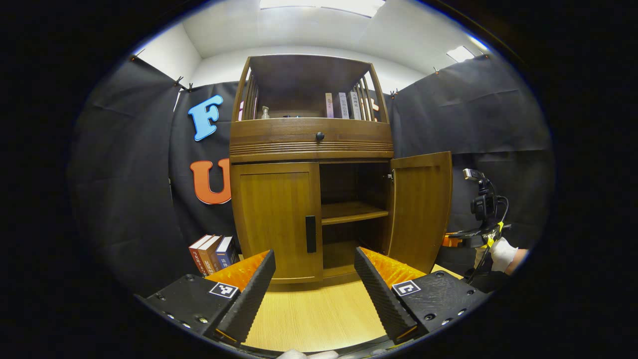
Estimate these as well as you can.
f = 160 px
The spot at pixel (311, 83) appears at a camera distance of 683 millimeters.
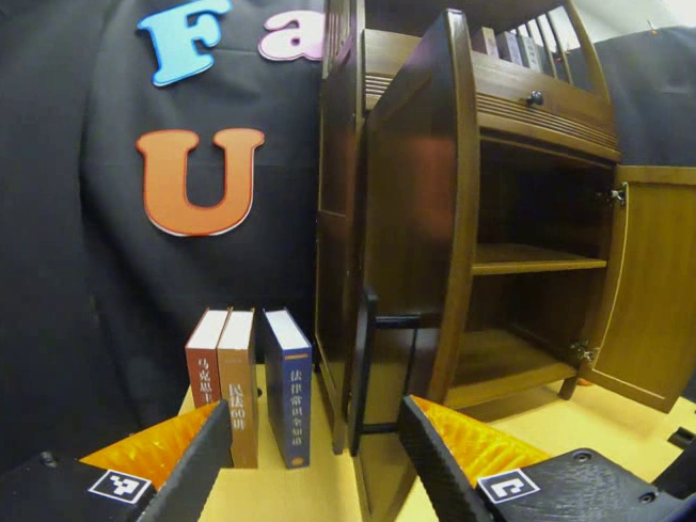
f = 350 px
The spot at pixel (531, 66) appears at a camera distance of 630 millimeters.
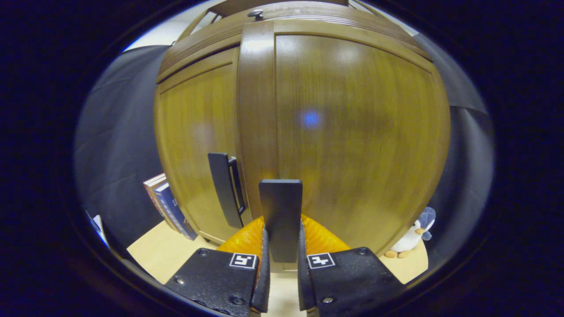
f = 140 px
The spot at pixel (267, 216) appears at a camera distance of 111 millimeters.
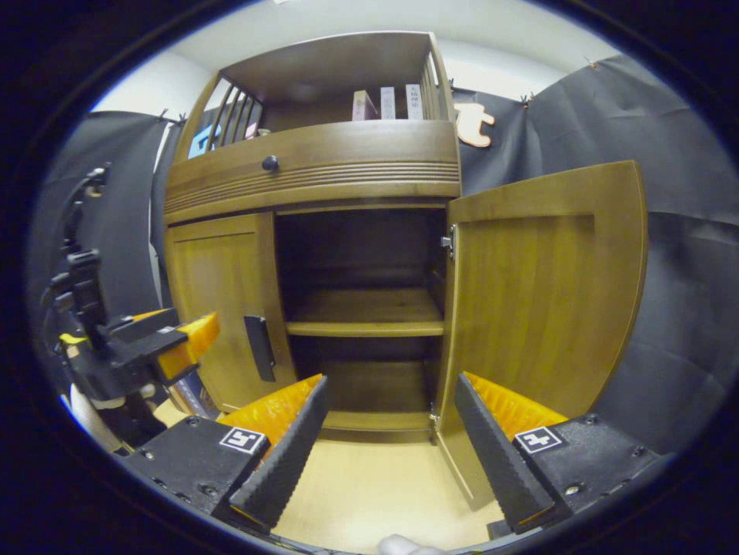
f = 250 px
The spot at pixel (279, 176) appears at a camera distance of 340 millimeters.
